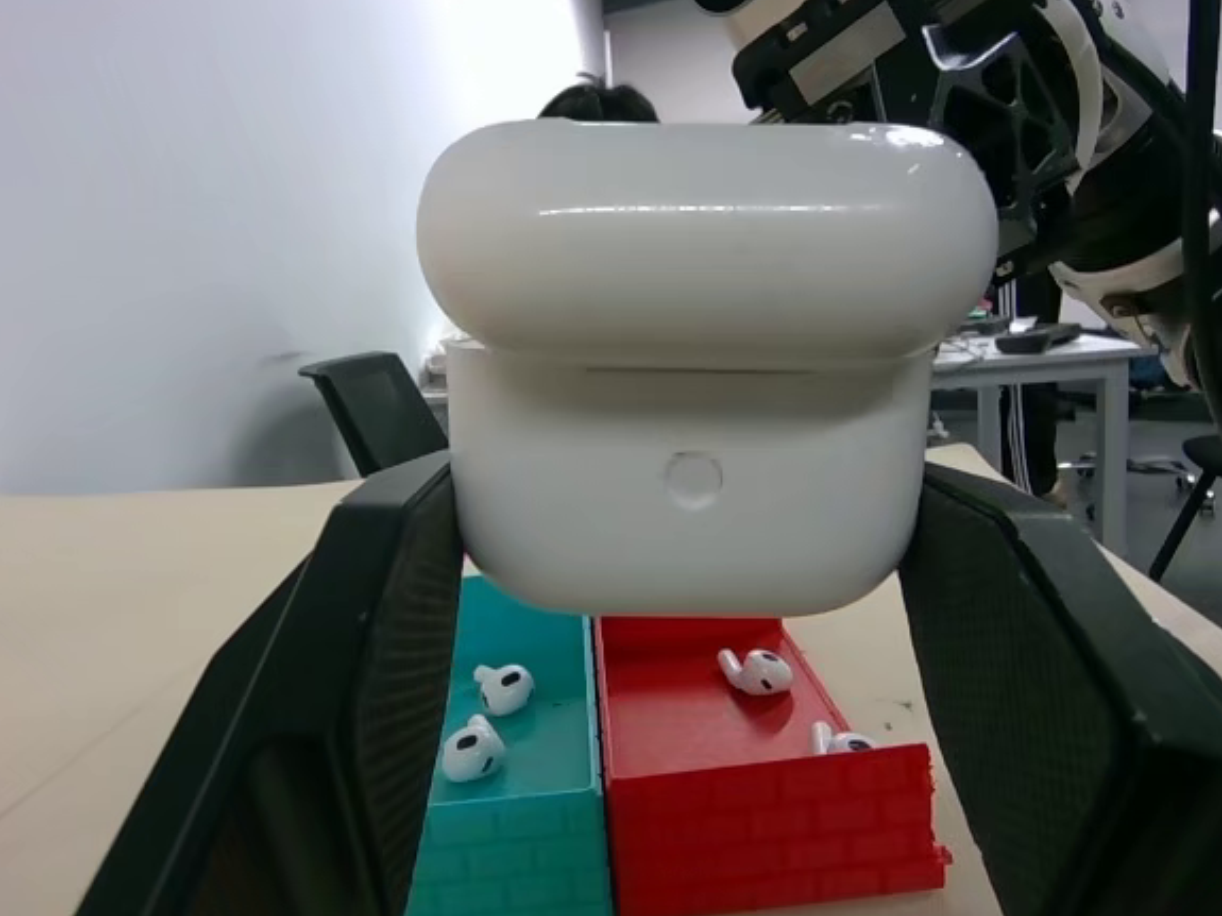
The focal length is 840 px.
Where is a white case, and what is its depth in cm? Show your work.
Location: (704, 394)
Edges: (702, 614), (709, 125)
Size in the image = sqrt((709 - 702)**2 + (614 - 125)**2) = 489 px
Real size ~ 4.9 cm
Distance = focal length * real size / size in the image = 840 * 4.9 / 489 = 8.4 cm
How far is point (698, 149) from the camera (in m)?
0.074
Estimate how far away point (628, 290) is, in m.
0.073
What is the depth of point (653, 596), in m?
0.088
